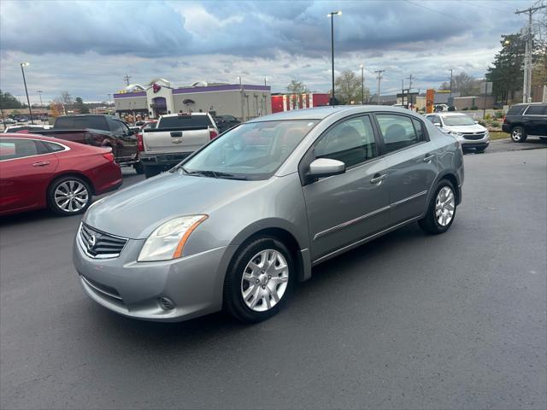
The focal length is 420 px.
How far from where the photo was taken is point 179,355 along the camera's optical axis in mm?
3031

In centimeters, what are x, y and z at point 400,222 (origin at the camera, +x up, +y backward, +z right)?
(-20, -477, 144)

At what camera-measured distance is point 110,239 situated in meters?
3.13

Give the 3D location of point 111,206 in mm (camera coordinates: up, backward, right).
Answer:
(-11, -3582, -1383)

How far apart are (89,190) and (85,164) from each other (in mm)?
489

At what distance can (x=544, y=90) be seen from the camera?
39000 millimetres

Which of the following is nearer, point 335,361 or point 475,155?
point 335,361

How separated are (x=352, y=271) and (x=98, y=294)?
8.11ft

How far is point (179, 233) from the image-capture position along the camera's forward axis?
299 cm

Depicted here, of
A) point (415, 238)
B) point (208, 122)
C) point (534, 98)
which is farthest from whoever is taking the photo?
point (534, 98)

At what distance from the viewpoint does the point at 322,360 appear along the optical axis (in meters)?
2.90

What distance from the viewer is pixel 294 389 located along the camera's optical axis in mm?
2623

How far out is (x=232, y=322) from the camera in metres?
3.46

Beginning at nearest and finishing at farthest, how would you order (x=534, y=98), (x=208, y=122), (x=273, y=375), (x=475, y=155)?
(x=273, y=375) → (x=208, y=122) → (x=475, y=155) → (x=534, y=98)

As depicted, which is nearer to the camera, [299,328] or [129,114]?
[299,328]

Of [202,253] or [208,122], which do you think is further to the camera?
[208,122]

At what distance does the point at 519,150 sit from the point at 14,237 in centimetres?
1690

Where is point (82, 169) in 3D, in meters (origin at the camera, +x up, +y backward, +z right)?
(0.65, -7.66, -3.49)

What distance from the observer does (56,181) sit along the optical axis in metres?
7.38

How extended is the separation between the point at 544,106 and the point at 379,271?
1749 cm

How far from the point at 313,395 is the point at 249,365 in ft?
1.74

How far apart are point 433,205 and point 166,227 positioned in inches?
140

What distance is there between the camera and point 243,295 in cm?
325
